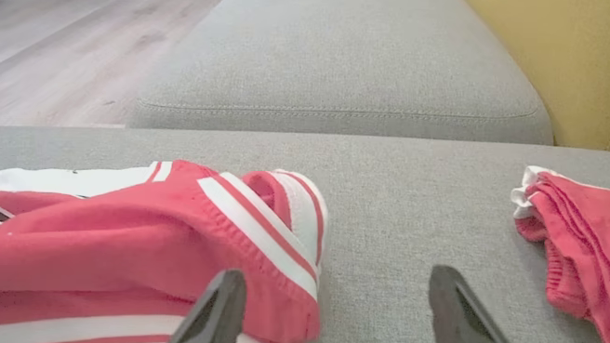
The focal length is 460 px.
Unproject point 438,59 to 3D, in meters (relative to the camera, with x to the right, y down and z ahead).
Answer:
(0.181, -0.151, 0.644)

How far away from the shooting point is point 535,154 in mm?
404

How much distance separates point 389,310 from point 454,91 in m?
0.42

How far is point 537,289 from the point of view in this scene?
238mm

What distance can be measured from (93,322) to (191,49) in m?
0.57

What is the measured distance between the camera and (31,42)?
202.9 centimetres

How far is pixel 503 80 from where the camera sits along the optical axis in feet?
2.01

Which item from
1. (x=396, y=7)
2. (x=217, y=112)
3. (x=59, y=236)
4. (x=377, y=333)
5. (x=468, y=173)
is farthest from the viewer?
(x=396, y=7)

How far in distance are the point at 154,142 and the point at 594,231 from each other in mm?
332

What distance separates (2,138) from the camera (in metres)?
0.42

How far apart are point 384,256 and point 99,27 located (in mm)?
2273

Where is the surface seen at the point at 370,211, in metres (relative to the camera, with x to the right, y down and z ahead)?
(0.043, 0.026, 0.300)

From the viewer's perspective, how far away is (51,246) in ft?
0.56

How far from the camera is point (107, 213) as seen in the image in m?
0.18

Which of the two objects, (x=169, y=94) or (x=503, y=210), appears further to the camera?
(x=169, y=94)

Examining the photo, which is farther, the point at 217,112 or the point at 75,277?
the point at 217,112

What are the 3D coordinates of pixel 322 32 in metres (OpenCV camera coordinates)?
(0.026, -0.203, 0.718)

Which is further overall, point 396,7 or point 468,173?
point 396,7

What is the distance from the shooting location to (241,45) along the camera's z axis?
0.68m

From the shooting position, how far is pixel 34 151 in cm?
38.7

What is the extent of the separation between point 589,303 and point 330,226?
14.6 centimetres

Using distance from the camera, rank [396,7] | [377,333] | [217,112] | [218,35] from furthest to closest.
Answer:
1. [396,7]
2. [218,35]
3. [217,112]
4. [377,333]

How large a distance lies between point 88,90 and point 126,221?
153.0cm
